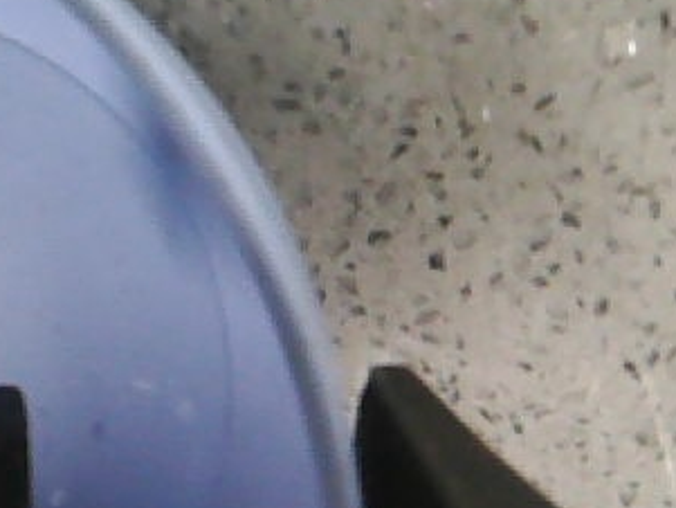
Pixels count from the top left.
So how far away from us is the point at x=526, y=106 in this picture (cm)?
Estimated at 15.8 cm.
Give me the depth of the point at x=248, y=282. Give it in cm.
About 15.1 cm from the camera.
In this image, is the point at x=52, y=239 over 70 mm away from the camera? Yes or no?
Yes
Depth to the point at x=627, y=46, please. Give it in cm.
The depth is 15.5 cm.
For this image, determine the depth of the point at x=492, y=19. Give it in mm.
Approximately 156 mm.
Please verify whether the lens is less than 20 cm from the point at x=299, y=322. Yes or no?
Yes
